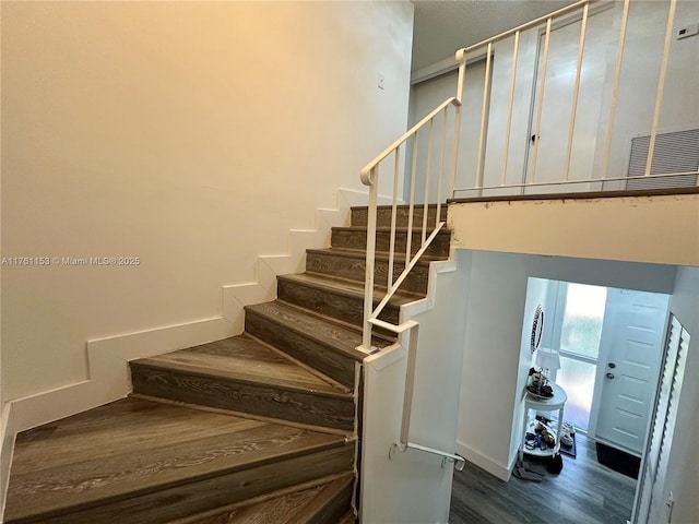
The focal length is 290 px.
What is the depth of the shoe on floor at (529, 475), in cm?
329.1
